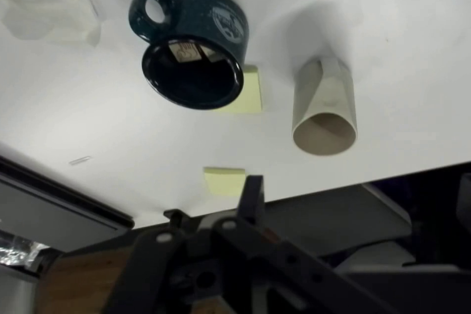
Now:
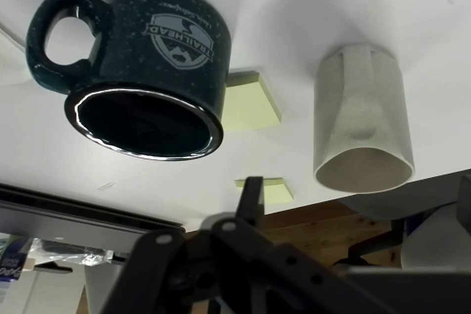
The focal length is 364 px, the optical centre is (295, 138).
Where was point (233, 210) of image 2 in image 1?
[188, 205]
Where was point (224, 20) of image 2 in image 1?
[248, 23]
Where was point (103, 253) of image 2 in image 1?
[28, 249]
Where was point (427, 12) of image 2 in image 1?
[373, 44]
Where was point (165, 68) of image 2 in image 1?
[221, 36]
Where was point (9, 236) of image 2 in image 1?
out of view
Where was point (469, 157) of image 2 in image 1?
[388, 167]
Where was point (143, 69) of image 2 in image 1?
[209, 34]
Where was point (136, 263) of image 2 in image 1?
on the gripper
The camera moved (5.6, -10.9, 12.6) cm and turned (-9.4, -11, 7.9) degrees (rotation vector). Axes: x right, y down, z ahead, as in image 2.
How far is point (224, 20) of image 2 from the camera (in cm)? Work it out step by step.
Same point in image 1: (248, 23)
Lens distortion: small
With the camera's turn undone = (248, 23) rotated by (9.4, 11, -7.9) degrees = (297, -42)
Shift in x = 297 − 224 = 73 px
Pixels from centre = 297 − 295 = 2 px
Depth = (focal length × move right − pixels from centre × move ahead) / shift = (364 × 5.6 − 2 × 12.6) / 73 = (2038.4 − 25.2) / 73 = 2013.2 / 73 = 27.6 cm
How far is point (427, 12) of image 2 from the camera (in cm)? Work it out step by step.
Same point in image 1: (373, 44)
Lens distortion: small
With the camera's turn undone = (373, 44) rotated by (9.4, 11, -7.9) degrees = (438, -48)
Shift in y = -48 − 12 = -60 px
Pixels from centre = -48 − 138 = -186 px
Depth = (focal length × move down − pixels from centre × move ahead) / shift = (364 × (-10.9) − (-186) × 12.6) / (-60) = (-3967.6 − (-2343.6)) / (-60) = -1624 / (-60) = 27.1 cm
